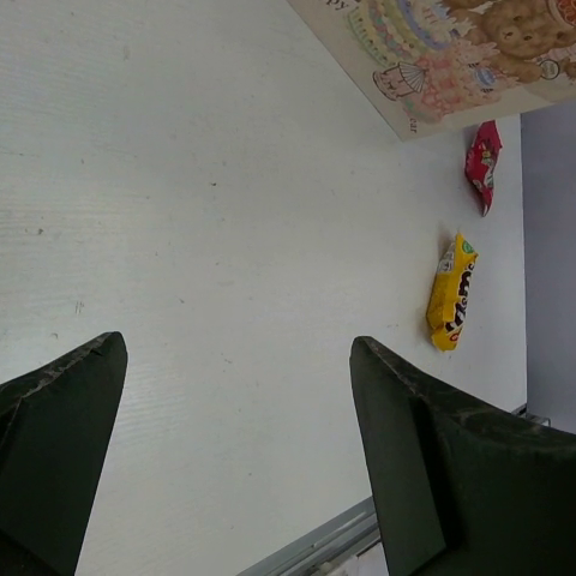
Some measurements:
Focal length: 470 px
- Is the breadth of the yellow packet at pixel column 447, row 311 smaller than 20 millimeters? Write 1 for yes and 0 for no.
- 0
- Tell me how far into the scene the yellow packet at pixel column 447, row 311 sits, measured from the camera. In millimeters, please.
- 478 millimeters.
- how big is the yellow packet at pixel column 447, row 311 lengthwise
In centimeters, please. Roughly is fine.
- 12 centimeters.
